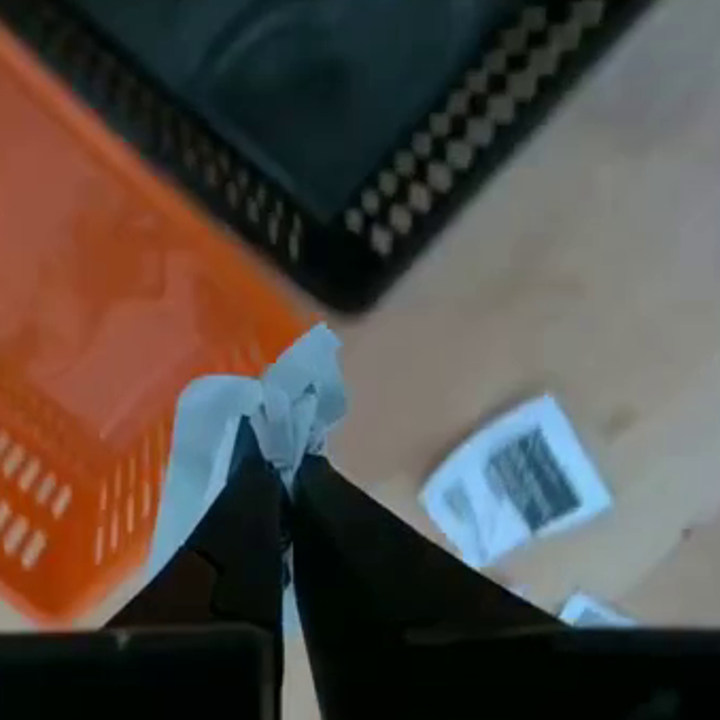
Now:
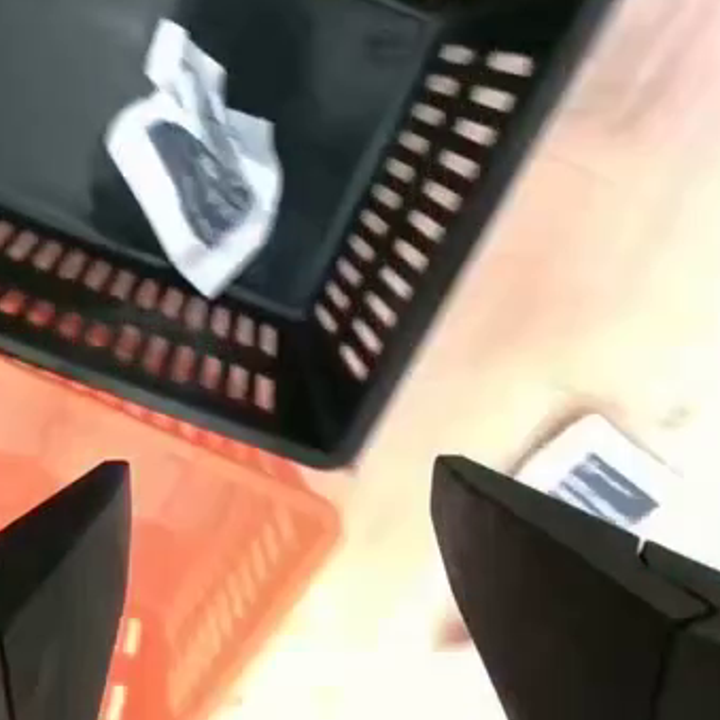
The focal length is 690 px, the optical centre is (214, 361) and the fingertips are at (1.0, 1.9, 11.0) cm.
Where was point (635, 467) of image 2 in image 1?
[570, 459]
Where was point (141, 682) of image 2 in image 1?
[64, 536]
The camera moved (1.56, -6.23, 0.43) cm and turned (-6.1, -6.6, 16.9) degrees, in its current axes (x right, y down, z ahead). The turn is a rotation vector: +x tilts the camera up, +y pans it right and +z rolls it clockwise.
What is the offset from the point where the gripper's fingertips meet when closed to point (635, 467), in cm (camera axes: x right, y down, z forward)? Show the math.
Same point in image 1: (570, 459)
Lens distortion: small
With the camera's turn undone = (570, 459) rotated by (6.1, 6.6, -16.9) degrees = (679, 263)
Parallax in y = 263 - 467 = -204 px
Pixels from centre = 263 - 361 = -98 px
Depth = (focal length · move down - pixels from centre · move ahead) / parallax = (690 · (-6.23) - (-98) · 0.43) / (-204) = (-4298.7 - (-42.14)) / (-204) = -4256.56 / (-204) = 20.9 cm
Right of the camera ≈ 12.9 cm
Down from the camera ≈ 3.3 cm
From the fingertips = (right, down, depth) - fingertips = (12.9, 3.3, 20.9) - (1.0, 1.9, 11.0) = (11.9, 1.4, 9.9) cm
Would closing now pinch that exact spot? no
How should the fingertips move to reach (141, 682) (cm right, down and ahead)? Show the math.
Same point in image 1: (64, 536)
Lens distortion: small
With the camera's turn undone = (64, 536) rotated by (6.1, 6.6, -16.9) degrees = (191, 482)
Parallax in y = 482 - 682 = -200 px
Pixels from centre = 482 - 361 = 121 px
Depth = (focal length · move down - pixels from centre · move ahead) / parallax = (690 · (-6.23) - 121 · 0.43) / (-200) = (-4298.7 - 52.03) / (-200) = -4350.73 / (-200) = 21.8 cm
Right of the camera = (x - centre x) · depth / focal length = (141 - 214) · 21.8 / 690 = -2.3 cm
Down from the camera = (y - centre y) · depth / focal length = (682 - 361) · 21.8 / 690 = 10.1 cm
From the fingertips = (right, down, depth) - fingertips = (-2.3, 10.1, 21.8) - (1.0, 1.9, 11.0) = (-3.3, 8.2, 10.8) cm
Would closing now pinch that exact spot? no
